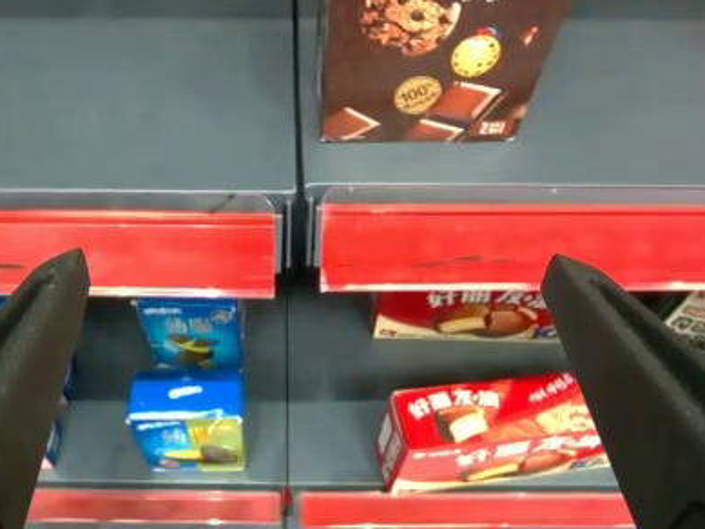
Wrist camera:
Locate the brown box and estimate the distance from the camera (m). (444, 46), 0.25 meters
